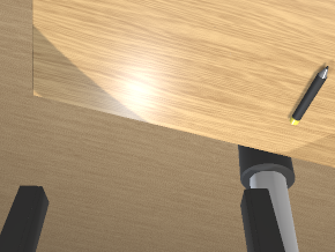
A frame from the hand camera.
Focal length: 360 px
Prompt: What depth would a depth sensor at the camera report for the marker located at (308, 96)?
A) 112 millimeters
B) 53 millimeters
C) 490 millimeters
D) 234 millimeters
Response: C

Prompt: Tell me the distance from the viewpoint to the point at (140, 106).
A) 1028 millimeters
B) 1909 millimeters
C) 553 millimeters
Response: C

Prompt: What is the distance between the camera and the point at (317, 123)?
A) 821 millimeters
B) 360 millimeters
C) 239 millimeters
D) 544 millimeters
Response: D

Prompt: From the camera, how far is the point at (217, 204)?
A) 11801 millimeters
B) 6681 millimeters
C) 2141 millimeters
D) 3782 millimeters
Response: C

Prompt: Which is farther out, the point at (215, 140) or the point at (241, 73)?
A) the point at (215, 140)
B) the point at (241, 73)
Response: A

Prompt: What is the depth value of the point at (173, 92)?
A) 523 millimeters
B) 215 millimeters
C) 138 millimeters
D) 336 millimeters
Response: A

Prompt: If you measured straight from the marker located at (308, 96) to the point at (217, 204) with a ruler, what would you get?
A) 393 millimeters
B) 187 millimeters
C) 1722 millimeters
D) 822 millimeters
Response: C

